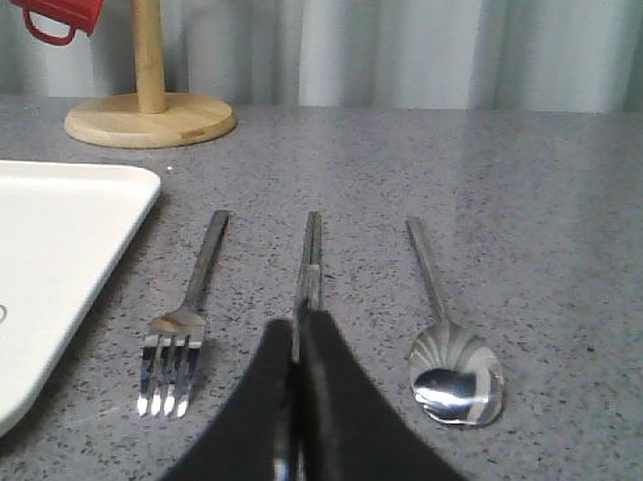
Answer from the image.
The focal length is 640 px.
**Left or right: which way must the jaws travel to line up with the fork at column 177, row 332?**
left

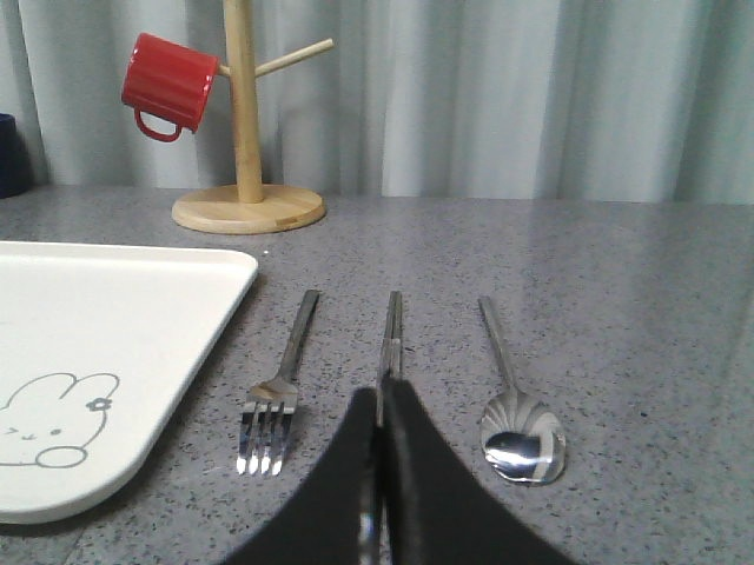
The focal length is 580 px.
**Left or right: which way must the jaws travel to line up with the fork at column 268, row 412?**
left

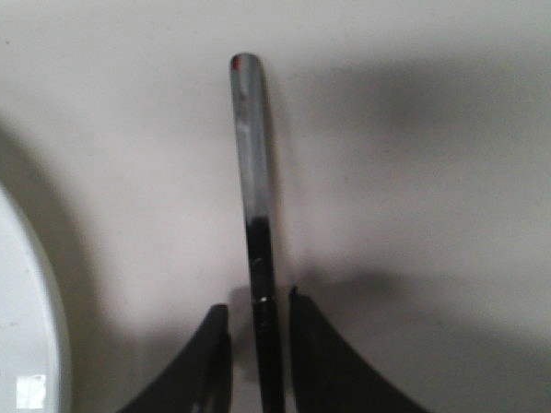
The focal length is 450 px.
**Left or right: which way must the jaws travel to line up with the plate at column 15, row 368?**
left

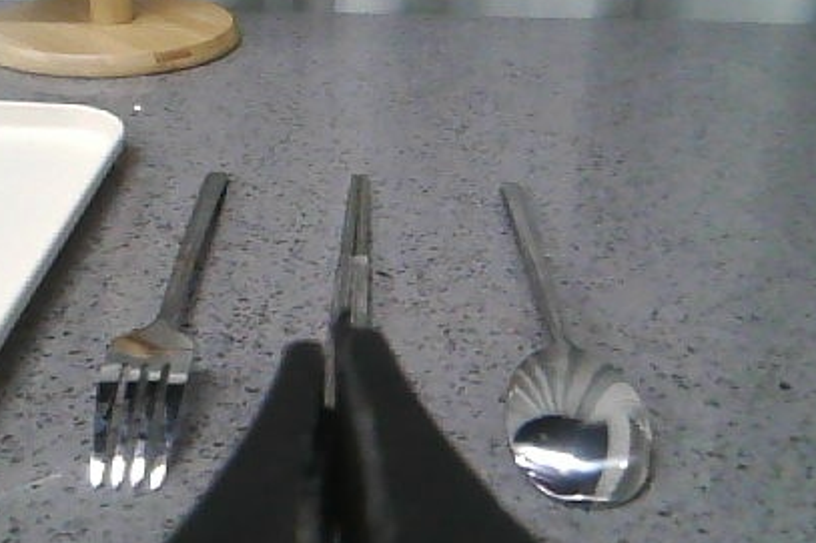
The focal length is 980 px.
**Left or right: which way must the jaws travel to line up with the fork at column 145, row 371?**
left

